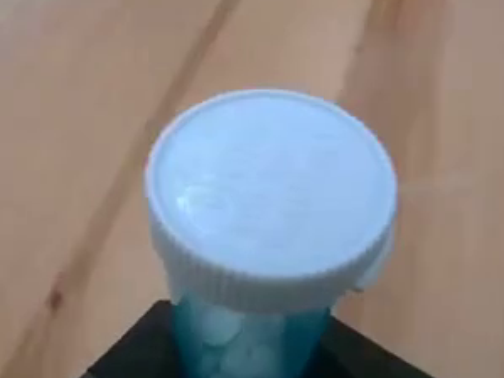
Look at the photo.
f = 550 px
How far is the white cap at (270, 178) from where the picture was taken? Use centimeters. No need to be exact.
I'd say 6 cm.

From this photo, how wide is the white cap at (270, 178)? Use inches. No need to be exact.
Best guess: 1 in.

